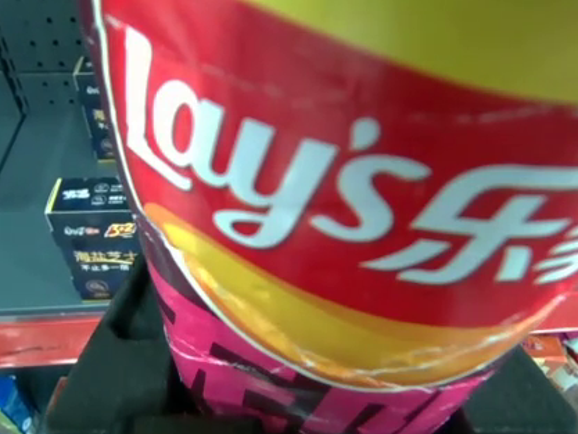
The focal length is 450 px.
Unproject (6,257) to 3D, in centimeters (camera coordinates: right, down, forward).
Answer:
(-25.2, 3.6, 38.4)

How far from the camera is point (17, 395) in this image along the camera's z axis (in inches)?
23.87

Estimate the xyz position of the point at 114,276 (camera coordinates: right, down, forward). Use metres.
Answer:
(-0.137, 0.046, 0.344)

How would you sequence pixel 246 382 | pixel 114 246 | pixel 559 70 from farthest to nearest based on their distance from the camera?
1. pixel 114 246
2. pixel 246 382
3. pixel 559 70

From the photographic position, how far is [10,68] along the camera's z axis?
0.493 metres

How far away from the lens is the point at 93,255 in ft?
1.065

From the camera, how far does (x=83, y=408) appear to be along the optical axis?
0.070 m

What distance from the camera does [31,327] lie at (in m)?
0.352

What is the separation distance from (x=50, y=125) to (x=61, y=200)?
0.868 feet

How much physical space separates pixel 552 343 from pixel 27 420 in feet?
2.537

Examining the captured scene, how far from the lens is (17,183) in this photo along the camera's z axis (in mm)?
445

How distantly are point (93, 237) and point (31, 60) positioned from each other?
30.6 cm

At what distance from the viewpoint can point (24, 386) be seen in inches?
24.77

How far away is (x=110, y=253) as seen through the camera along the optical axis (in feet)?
1.063

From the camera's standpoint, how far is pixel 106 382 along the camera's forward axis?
74mm

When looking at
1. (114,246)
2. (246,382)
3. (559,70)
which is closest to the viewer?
(559,70)

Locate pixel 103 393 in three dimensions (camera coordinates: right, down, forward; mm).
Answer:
(-31, 29, 72)

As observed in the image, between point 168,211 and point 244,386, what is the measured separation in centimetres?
3.1

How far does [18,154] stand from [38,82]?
0.097 metres

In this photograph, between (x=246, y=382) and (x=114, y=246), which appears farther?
(x=114, y=246)

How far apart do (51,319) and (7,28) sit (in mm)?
328

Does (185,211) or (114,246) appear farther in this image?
(114,246)
